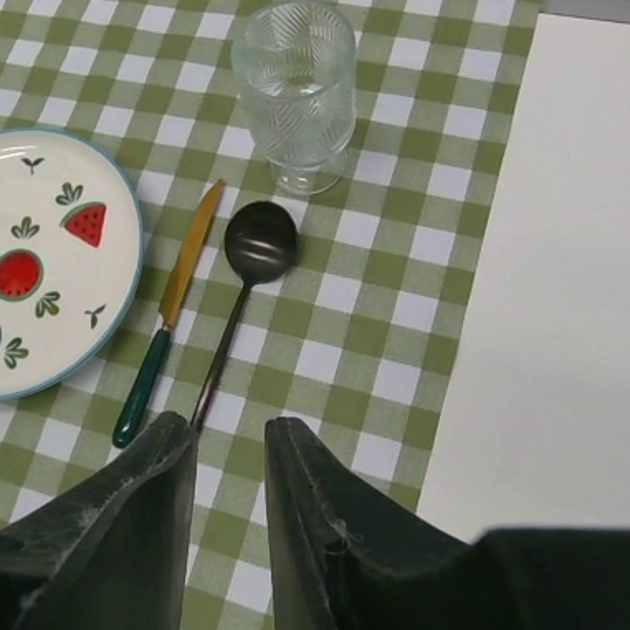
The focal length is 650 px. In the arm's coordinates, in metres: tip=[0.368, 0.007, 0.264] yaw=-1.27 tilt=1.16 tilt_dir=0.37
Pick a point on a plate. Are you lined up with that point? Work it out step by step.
Plate: pixel (5, 267)
Spot straight below the gripper: (301, 494)
Offset right in the picture ≈ -0.207 m
Offset up in the picture ≈ 0.160 m
Picture right, in the arm's axes = (cos(yaw), sin(yaw)) = (cos(-1.27), sin(-1.27)) = (0.296, -0.955)
Picture up, in the arm's axes = (-sin(yaw), cos(yaw)) = (0.955, 0.296)
Move = offset right × picture right + offset up × picture up = -0.207 × (0.296, -0.955) + 0.160 × (0.955, 0.296) = (0.092, 0.245) m
New position = tip + move = (0.368, 0.007) + (0.092, 0.245) = (0.460, 0.252) m
Length of the move = √(0.092² + 0.245²) = 0.262 m
Lined up (within 0.02 m)? 0.262 ≥ 0.02, so no
